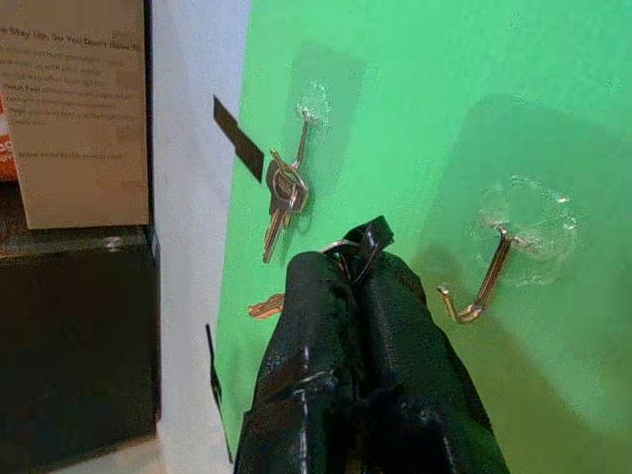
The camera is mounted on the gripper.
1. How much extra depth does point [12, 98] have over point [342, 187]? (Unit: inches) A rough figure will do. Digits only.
12
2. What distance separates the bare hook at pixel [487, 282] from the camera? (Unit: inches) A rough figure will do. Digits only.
4
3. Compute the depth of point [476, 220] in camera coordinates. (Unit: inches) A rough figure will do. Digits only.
4
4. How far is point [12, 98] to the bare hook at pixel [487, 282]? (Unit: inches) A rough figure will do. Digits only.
22
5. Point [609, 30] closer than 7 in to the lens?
Yes.
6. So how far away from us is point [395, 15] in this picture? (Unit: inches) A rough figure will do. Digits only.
5
